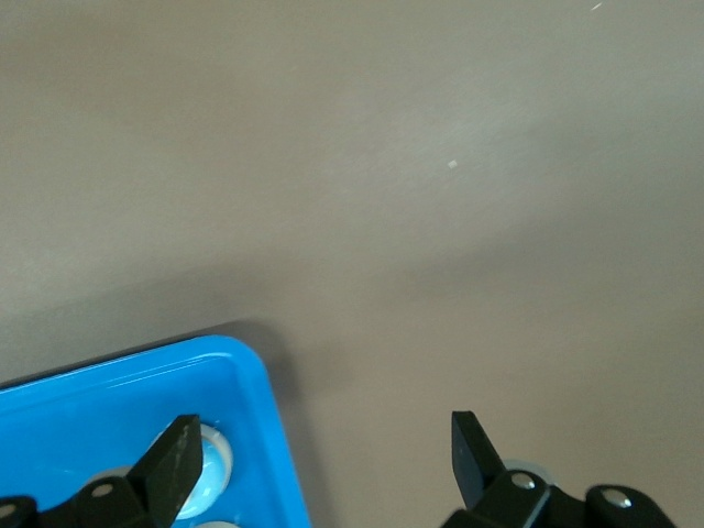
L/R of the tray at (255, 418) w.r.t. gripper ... left
